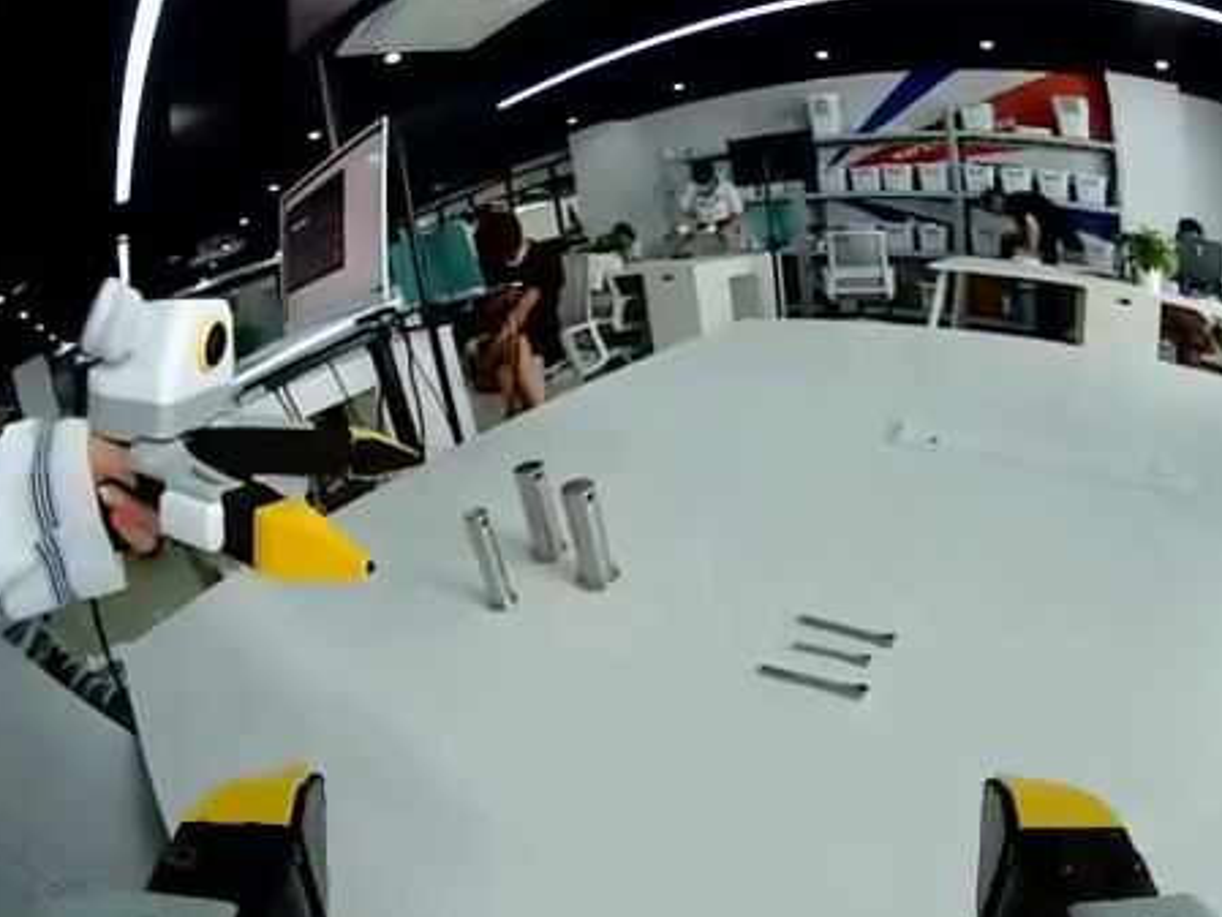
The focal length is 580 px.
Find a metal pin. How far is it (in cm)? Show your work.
Position in the image: (529, 477)
Opposite edges: (529, 461), (552, 562)
Size in the image = √((552 − 529)² + (562 − 461)²) = 104 px
Real size ≈ 6.9 cm
Depth = focal length × real size ÷ size in the image = 580 × 6.9 ÷ 104 = 38.5 cm
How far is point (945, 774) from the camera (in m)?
0.186
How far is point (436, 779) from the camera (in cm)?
22.8
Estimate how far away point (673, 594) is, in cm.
32.7
